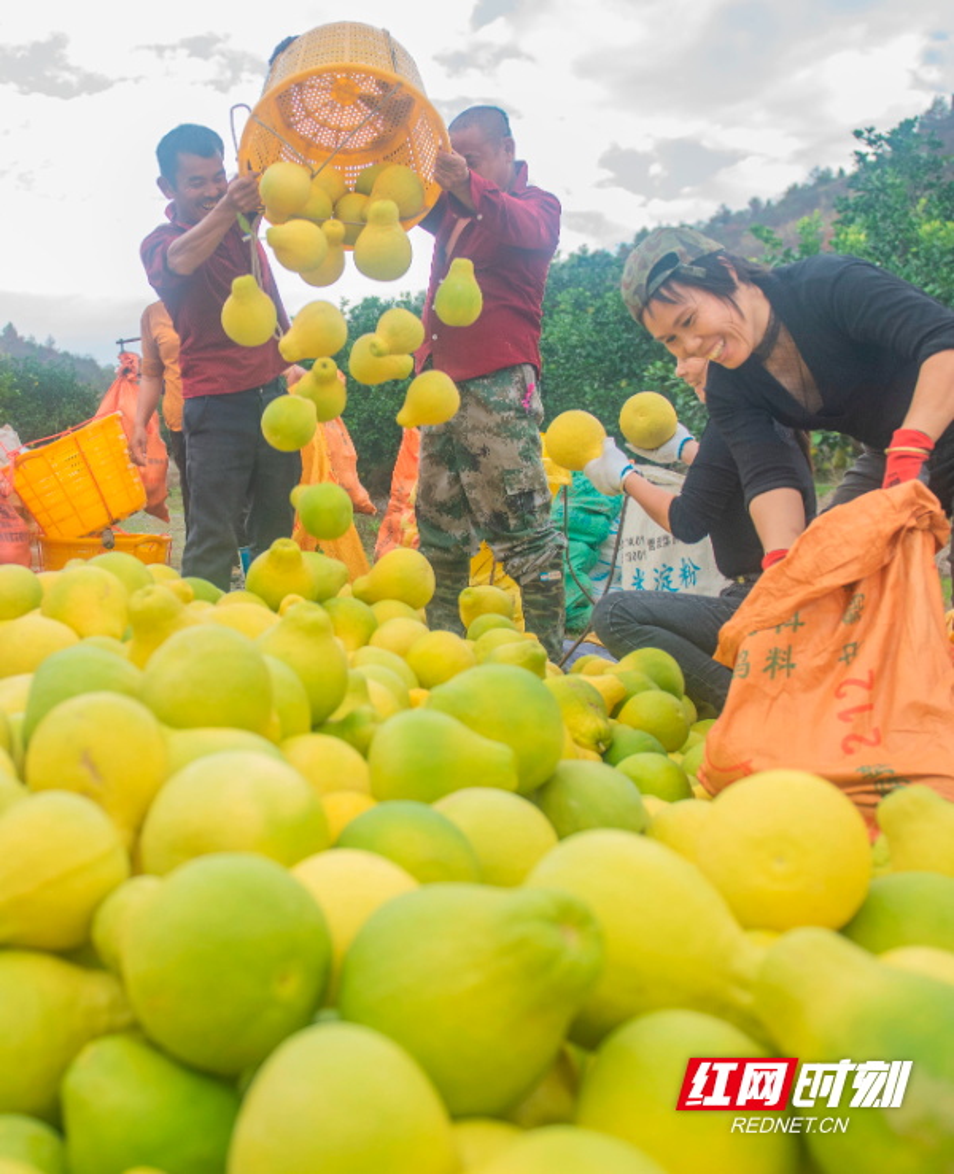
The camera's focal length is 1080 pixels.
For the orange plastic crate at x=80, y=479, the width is 0.4 m.
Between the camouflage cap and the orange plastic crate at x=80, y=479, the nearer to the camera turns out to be the camouflage cap.
